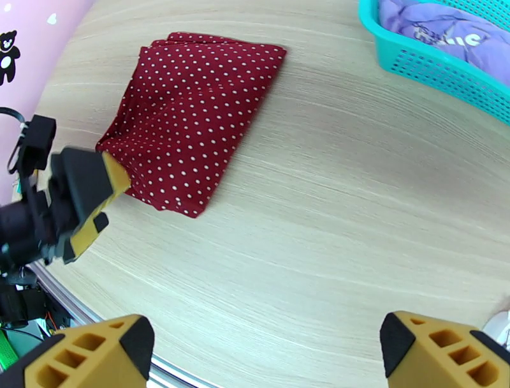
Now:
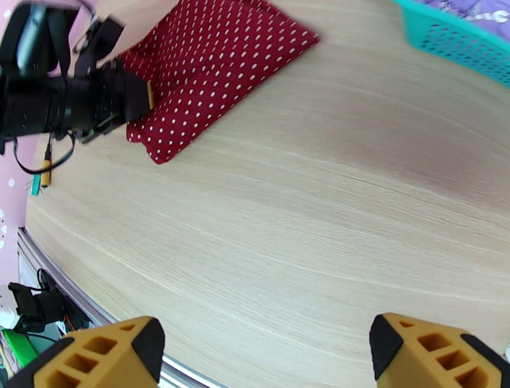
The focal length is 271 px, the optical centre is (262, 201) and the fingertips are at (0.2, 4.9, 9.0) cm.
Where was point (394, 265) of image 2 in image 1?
[360, 263]
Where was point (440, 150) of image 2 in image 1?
[403, 162]
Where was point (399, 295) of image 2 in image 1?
[366, 291]
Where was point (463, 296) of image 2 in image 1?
[428, 294]
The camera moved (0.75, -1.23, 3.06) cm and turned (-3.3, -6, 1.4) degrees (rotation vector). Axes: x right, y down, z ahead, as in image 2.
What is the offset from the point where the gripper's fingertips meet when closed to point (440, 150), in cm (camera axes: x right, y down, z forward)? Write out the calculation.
Same point in image 1: (403, 162)
Lens distortion: too large to triangulate
Depth by eye ≈ 21.9 cm
Right of the camera ≈ 17.9 cm
Down from the camera ≈ -5.1 cm
Offset = (right, down, depth) - fingertips = (17.9, -5.1, 21.9) - (0.2, 4.9, 9.0) = (17.7, -10.0, 12.9) cm
Between the fingers? no
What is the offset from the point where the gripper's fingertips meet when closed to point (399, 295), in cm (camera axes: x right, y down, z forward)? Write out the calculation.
Same point in image 1: (366, 291)
Lens distortion: too large to triangulate
Depth by eye ≈ 22.7 cm
Right of the camera ≈ 13.6 cm
Down from the camera ≈ 9.2 cm
Offset = (right, down, depth) - fingertips = (13.6, 9.2, 22.7) - (0.2, 4.9, 9.0) = (13.4, 4.3, 13.7) cm
Between the fingers? no
